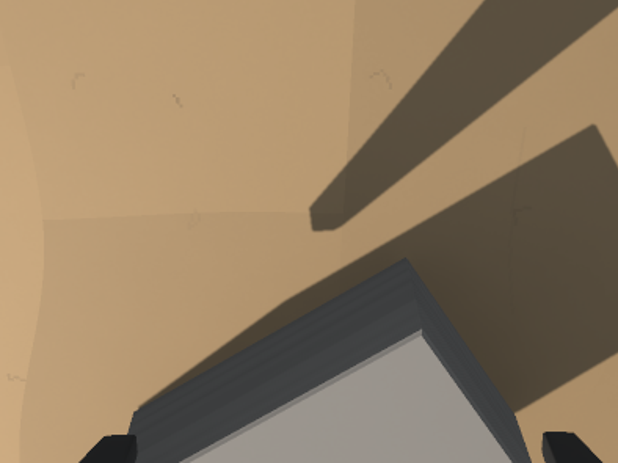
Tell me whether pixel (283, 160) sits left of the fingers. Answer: yes
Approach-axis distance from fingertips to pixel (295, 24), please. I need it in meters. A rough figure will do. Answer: 0.02
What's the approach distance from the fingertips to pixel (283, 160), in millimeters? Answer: 25
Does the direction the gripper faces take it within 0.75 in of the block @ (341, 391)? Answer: yes
